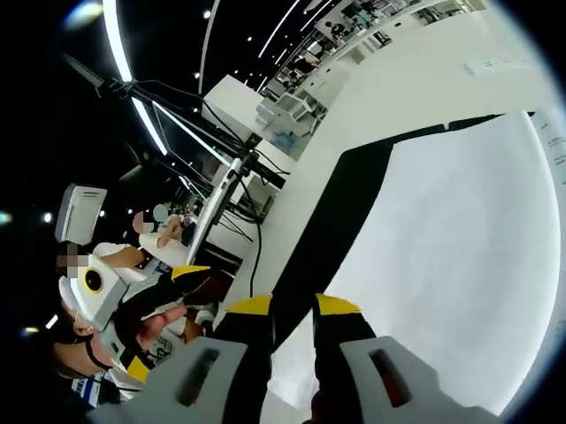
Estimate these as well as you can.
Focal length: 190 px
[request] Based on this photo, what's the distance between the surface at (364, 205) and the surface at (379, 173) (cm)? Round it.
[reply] 4
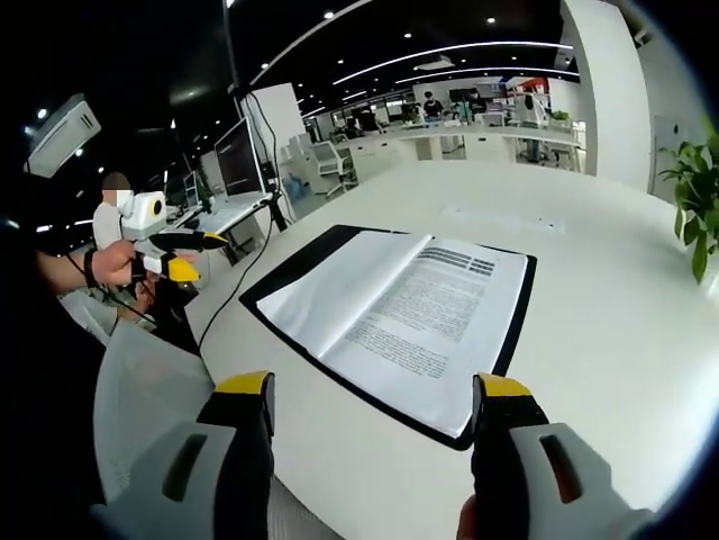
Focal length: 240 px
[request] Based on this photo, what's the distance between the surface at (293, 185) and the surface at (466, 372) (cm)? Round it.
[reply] 412
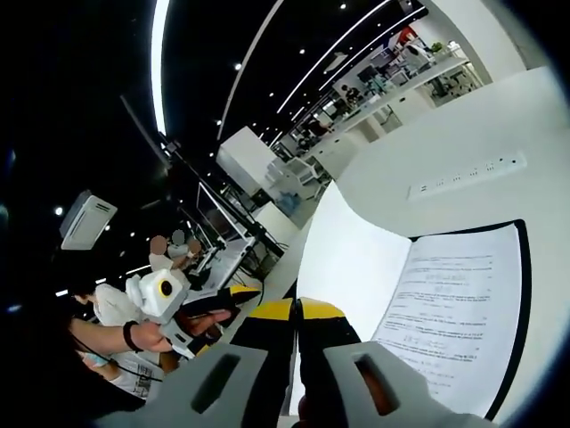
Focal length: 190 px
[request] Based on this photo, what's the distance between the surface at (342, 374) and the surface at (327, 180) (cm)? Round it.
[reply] 345
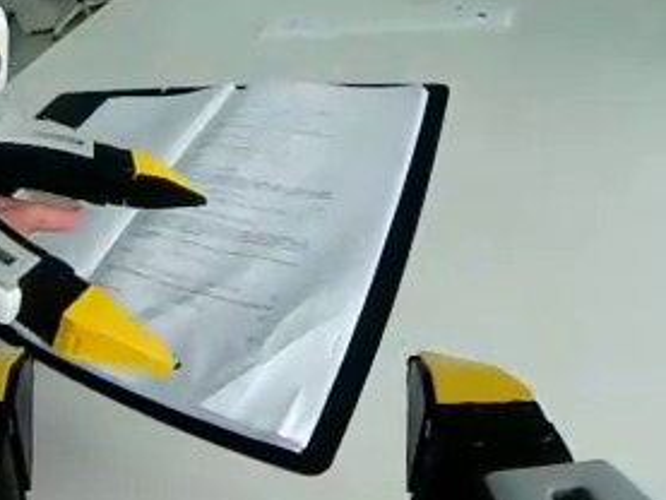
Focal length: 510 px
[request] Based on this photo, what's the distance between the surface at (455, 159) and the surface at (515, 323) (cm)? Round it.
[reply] 14
